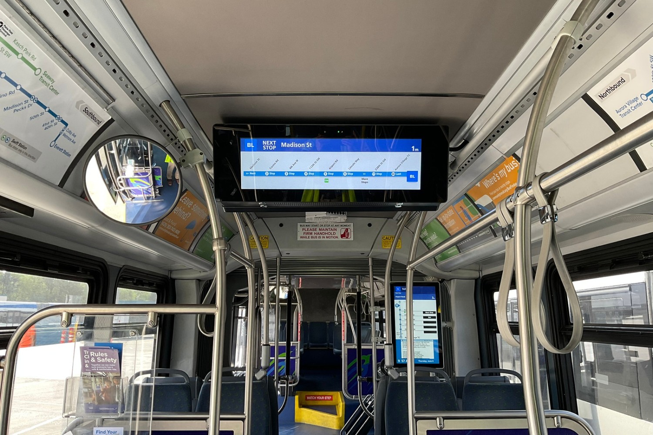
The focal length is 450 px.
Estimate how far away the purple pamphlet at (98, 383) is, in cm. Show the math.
Endpoints: (99, 346), (102, 413)
True size ≈ 26.2 cm
Apparent size = √((102 − 99)² + (413 − 346)²) = 67 px
Distance from the camera = focal length × true size / apparent size = 450 × 26.2 / 67 = 176.0 cm
